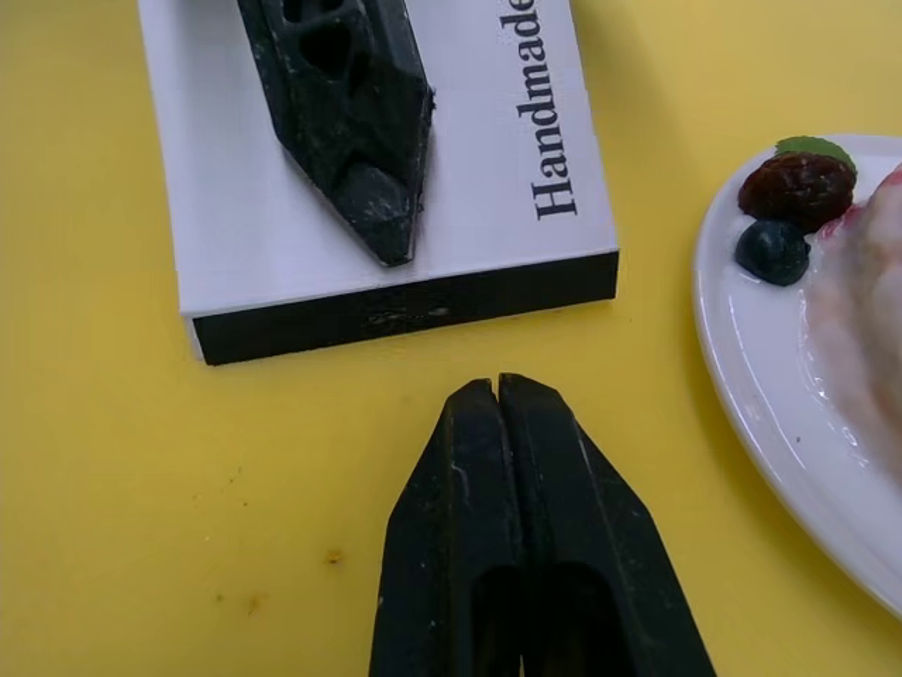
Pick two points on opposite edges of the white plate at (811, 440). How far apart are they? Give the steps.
True size: about 8.0 cm
Edge pixels: (716, 199), (871, 592)
Apparent size = sqrt((871 - 716)^2 + (592 - 199)^2) = 422 px
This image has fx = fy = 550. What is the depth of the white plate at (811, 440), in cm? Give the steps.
Distance from the camera = focal length * true size / apparent size = 550 * 8.0 / 422 = 10.4 cm
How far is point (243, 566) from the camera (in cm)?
9.2
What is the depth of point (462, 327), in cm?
11.1
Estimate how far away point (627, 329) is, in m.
0.116
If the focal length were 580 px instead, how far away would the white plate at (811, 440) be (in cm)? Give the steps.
Distance from the camera = focal length * true size / apparent size = 580 * 8.0 / 422 = 11.0 cm
